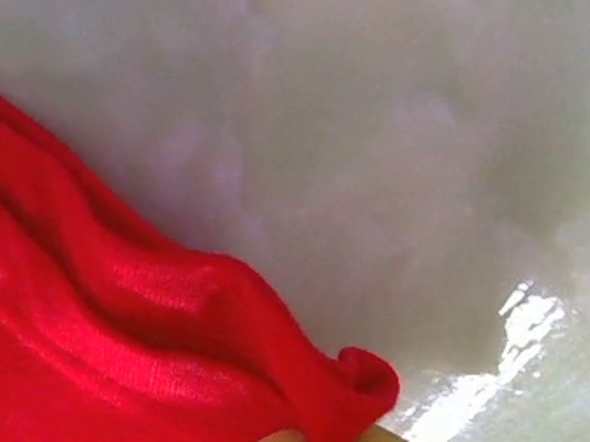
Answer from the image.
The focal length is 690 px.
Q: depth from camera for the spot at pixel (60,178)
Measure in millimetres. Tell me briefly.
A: The camera is separated from the spot at pixel (60,178) by 98 mm.
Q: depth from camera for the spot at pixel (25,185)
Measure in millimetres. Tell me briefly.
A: The camera is separated from the spot at pixel (25,185) by 98 mm.
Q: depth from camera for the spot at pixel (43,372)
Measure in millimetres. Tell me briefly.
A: The camera is separated from the spot at pixel (43,372) by 108 mm.
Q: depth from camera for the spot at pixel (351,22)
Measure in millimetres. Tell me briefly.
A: The camera is separated from the spot at pixel (351,22) by 85 mm.
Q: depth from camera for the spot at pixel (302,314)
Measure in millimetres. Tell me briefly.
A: The camera is separated from the spot at pixel (302,314) by 103 mm.
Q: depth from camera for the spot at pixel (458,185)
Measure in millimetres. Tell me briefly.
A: The camera is separated from the spot at pixel (458,185) by 90 mm.
